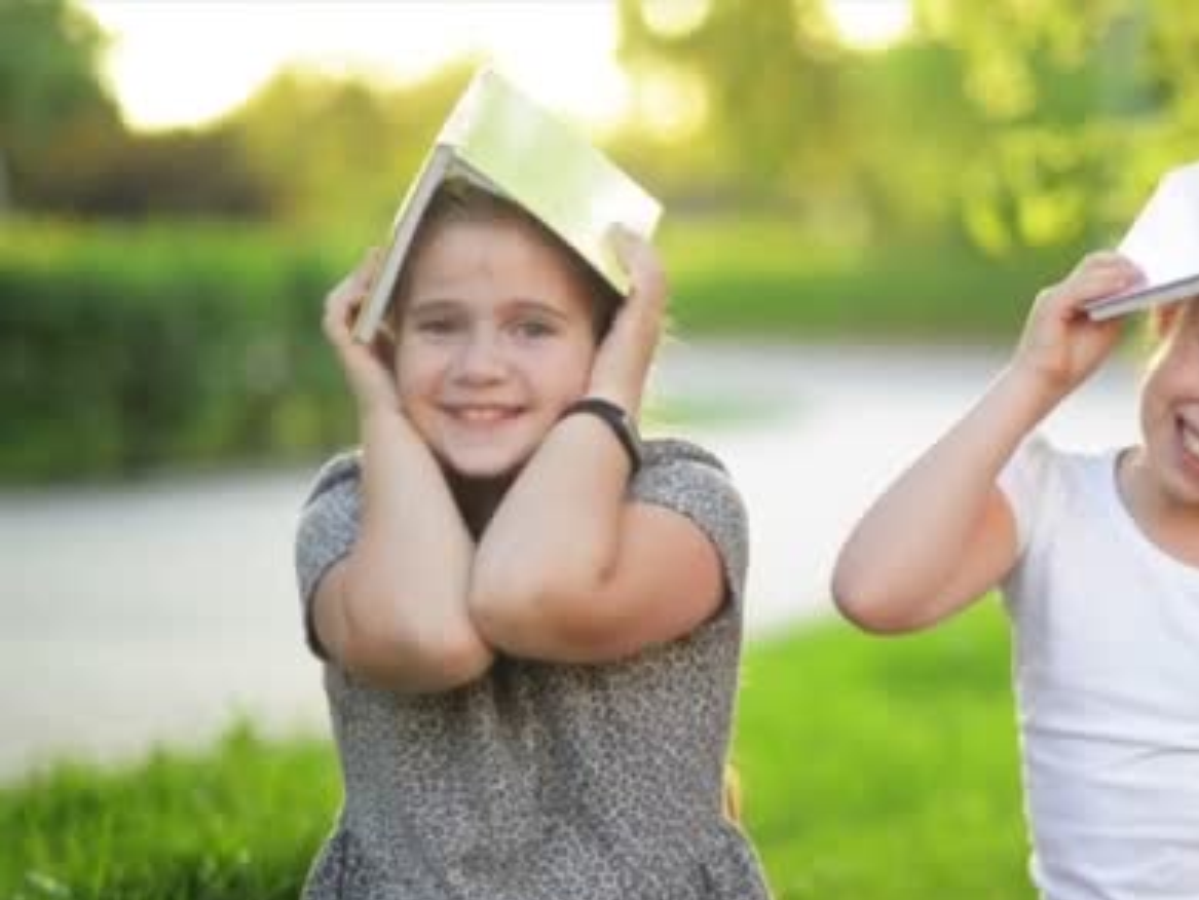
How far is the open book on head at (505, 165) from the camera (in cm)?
243.8
